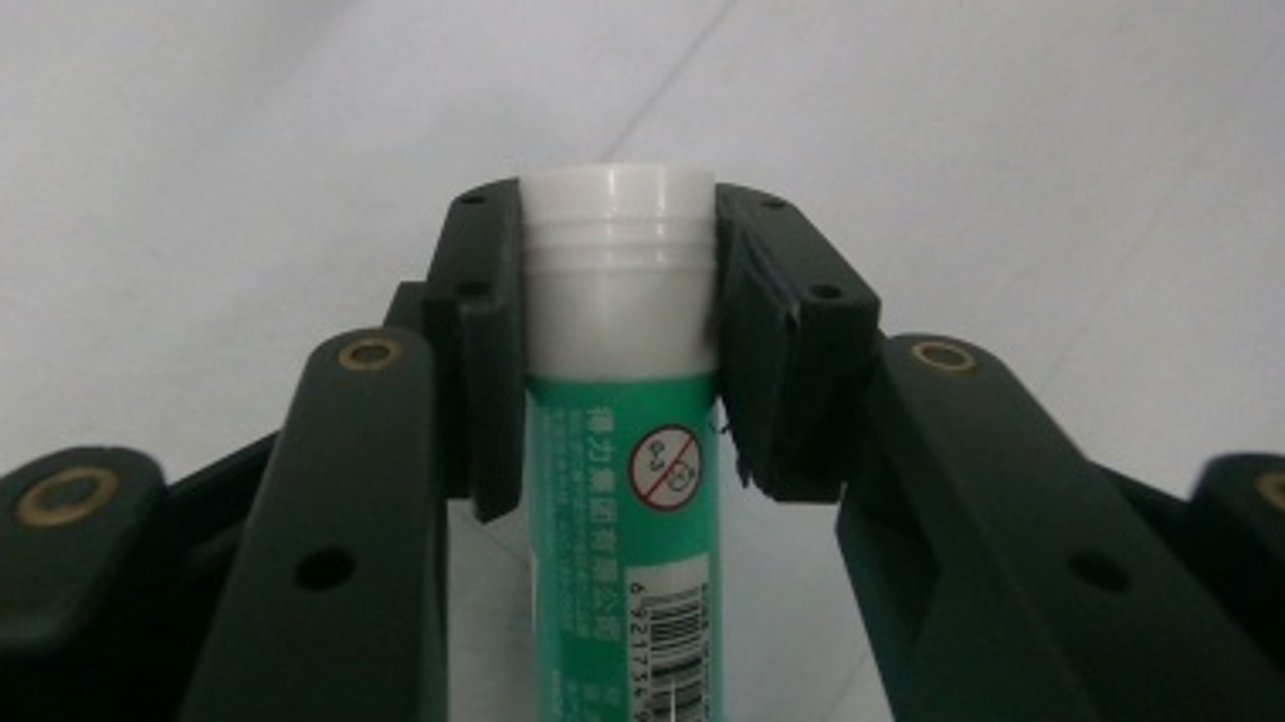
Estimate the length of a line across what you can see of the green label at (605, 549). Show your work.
True size ≈ 2.1 cm
Opposite edges: (534, 551), (717, 548)
Size in the image = sqrt((717 - 534)^2 + (551 - 548)^2) = 183 px
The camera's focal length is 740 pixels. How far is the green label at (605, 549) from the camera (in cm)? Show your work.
Depth = focal length * true size / size in the image = 740 * 2.1 / 183 = 8.5 cm
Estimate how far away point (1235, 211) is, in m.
0.149
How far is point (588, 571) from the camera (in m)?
0.081
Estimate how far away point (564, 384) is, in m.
0.082
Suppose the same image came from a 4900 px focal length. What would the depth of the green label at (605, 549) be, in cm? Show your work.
Depth = focal length * true size / size in the image = 4900 * 2.1 / 183 = 56.2 cm
